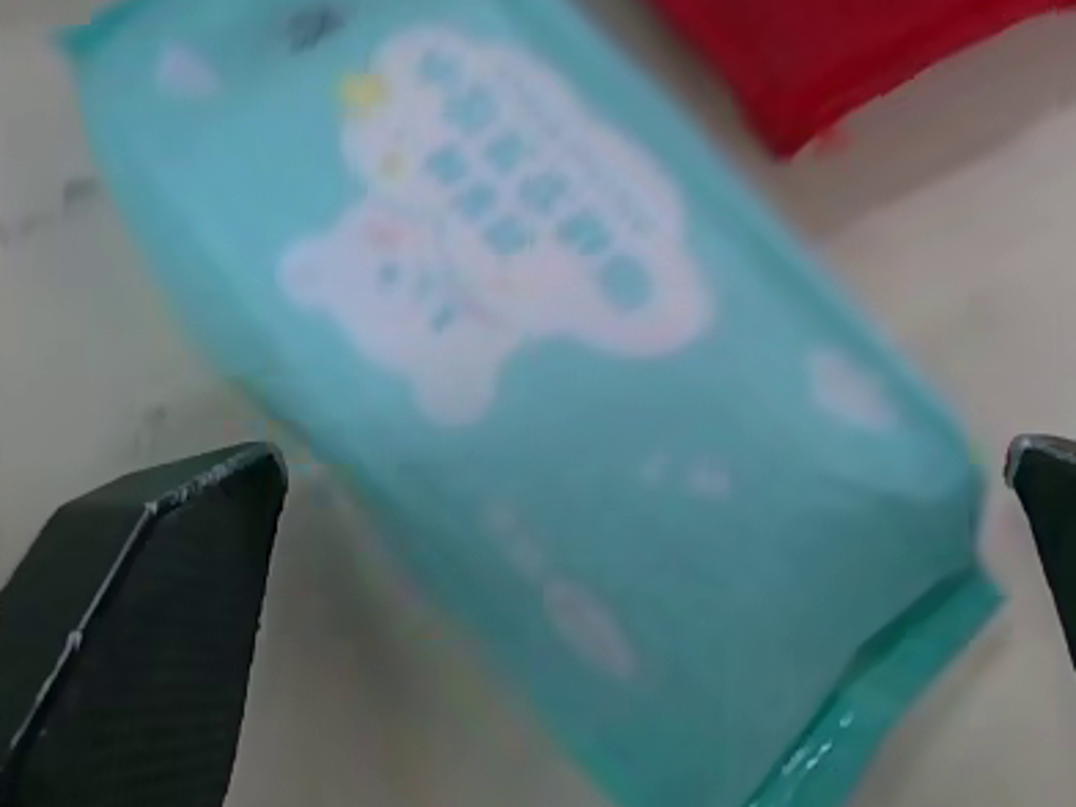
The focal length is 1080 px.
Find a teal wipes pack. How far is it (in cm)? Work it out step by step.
Location: (531, 311)
Edges: (377, 520), (748, 186)
Size in pixels = sqrt((748 - 377)**2 + (520 - 186)**2) = 499 px
Real size ~ 4.8 cm
Distance = focal length * real size / size in pixels = 1080 * 4.8 / 499 = 10.4 cm
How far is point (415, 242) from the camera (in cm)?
10.2
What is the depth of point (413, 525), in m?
0.10
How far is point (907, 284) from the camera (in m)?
0.12
